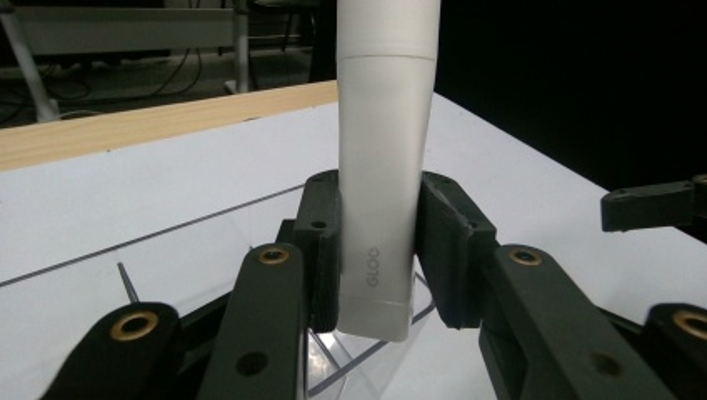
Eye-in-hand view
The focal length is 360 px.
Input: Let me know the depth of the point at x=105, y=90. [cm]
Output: 148.0 centimeters.
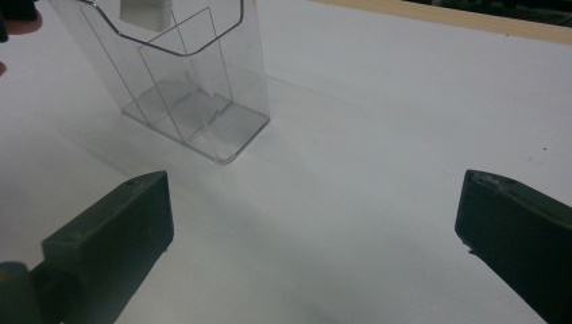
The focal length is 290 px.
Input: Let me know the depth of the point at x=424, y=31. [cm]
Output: 31.5 centimeters.
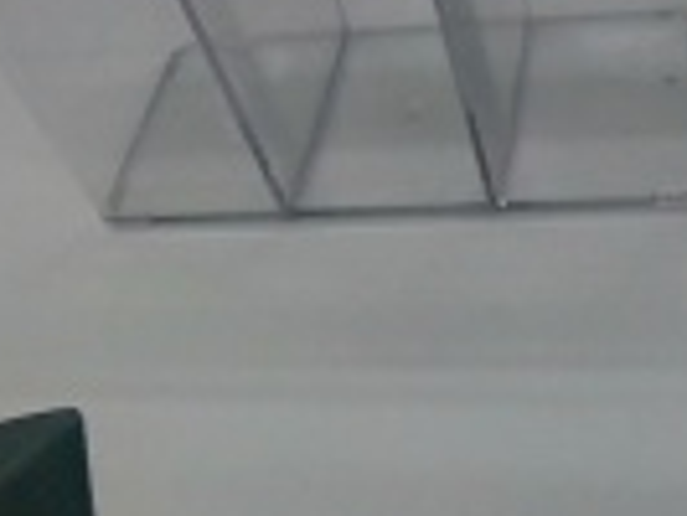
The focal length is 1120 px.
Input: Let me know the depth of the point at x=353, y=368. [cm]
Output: 20.4 centimeters.
